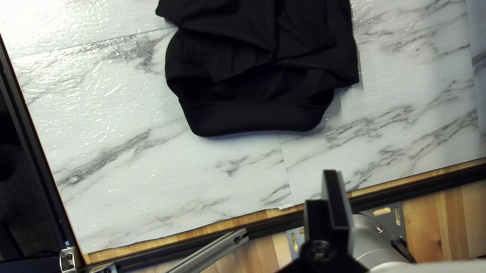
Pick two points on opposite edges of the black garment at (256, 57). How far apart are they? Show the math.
Real span ≈ 25.1 cm
Endpoints: (166, 62), (356, 52)
Span in the image = √((356 − 166)² + (62 − 52)²) = 190 px
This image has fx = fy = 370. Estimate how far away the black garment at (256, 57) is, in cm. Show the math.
Distance from the camera = focal length × real span / span in the image = 370 × 25.1 / 190 = 48.9 cm
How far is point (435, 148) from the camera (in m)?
0.573
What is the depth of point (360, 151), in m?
0.555
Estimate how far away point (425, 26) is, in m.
0.533
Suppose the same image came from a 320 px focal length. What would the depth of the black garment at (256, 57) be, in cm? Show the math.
Distance from the camera = focal length × real span / span in the image = 320 × 25.1 / 190 = 42.3 cm
